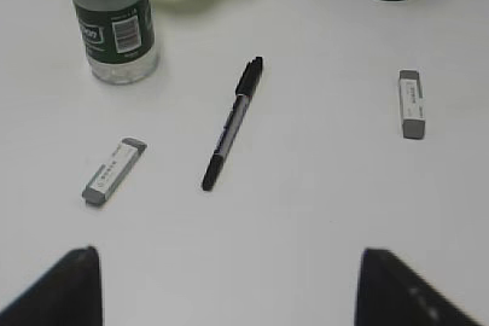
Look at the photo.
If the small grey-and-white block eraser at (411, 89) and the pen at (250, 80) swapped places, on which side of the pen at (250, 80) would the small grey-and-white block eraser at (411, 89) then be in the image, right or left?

left

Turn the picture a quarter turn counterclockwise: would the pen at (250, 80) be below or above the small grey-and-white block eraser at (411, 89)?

below

